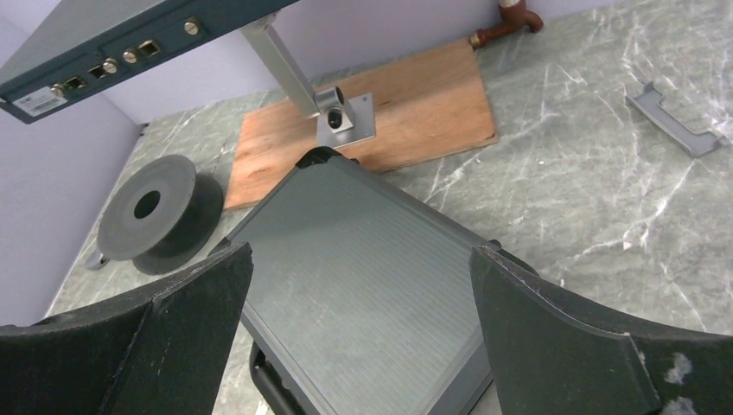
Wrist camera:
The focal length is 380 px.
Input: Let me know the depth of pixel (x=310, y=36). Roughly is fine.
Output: around 666 millimeters
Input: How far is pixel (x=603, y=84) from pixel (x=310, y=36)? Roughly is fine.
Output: around 473 millimeters
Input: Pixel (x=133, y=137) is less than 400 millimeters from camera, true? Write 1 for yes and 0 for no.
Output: 0
